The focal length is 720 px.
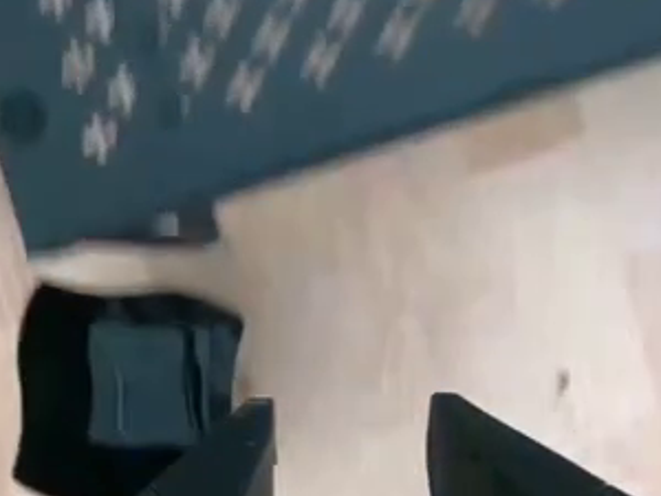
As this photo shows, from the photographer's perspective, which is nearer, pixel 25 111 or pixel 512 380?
pixel 25 111

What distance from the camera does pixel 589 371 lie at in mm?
296

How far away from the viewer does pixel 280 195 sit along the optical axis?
0.300 meters

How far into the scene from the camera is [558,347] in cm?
29.7

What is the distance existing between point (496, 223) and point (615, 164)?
0.170 ft

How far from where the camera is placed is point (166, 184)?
0.148 metres

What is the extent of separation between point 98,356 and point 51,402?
29 mm

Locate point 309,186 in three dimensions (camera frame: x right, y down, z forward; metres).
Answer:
(-0.009, -0.025, 0.299)

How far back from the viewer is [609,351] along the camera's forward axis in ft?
0.972

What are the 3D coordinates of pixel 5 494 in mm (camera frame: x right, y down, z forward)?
(-146, 111, 302)

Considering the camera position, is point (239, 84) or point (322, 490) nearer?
point (239, 84)

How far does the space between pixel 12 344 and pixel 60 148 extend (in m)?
0.188

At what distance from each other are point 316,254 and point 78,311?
4.10 inches

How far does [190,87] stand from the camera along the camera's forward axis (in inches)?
5.77

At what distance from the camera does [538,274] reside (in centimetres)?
29.7

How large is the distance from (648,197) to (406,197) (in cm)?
9.6

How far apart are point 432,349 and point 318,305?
5.1cm

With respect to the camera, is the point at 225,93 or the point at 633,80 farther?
the point at 633,80

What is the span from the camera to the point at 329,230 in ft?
0.982

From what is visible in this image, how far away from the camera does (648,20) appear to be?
0.144 m

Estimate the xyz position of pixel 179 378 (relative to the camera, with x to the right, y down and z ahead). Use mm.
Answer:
(-63, 54, 290)
